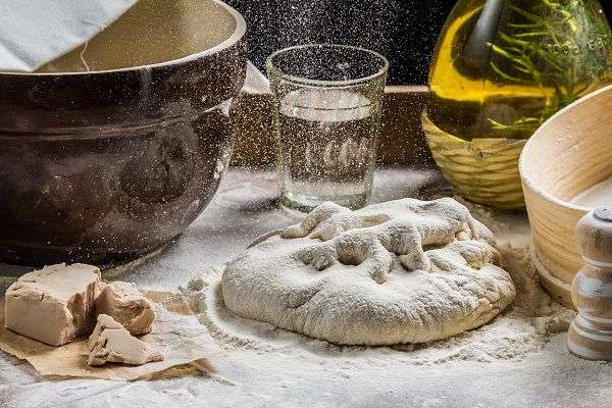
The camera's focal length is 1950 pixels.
Question: What is the distance between the camera and the pizza dough seen at (372,273)?
Answer: 1.22 m

Question: How far does the block of fresh yeast seen at (54,303) lie from the point of view of this shot?
Answer: 1.19 m

Question: What is the Euclidean distance between the block of fresh yeast seen at (54,303) and the pizza dough seen at (372,273)?
Answer: 0.20 m

Question: Please determine how far apart the glass of water seen at (326,121) and pixel (544,230) are.
Answer: 0.22 m

Question: Could you estimate how far pixel (169,17) is from the camera?
Answer: 1.40 m

